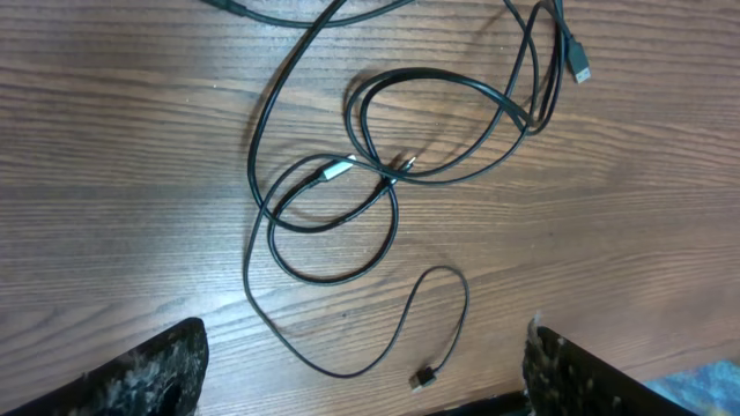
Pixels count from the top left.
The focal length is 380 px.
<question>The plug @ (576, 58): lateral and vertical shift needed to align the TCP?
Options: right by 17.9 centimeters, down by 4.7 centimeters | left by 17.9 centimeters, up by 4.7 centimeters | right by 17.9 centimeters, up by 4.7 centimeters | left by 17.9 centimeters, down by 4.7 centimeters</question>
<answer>right by 17.9 centimeters, up by 4.7 centimeters</answer>
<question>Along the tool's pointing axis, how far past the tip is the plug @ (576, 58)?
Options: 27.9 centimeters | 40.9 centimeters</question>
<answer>27.9 centimeters</answer>
